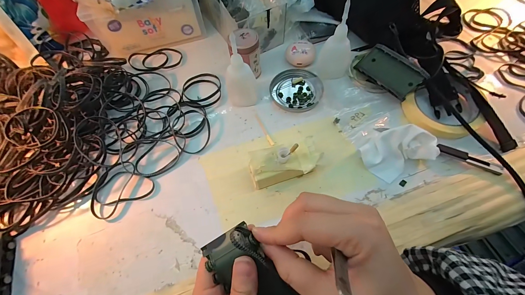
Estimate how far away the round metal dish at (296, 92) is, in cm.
34.7
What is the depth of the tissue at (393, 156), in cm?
27.5
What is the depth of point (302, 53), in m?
0.360
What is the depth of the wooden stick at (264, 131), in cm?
32.1
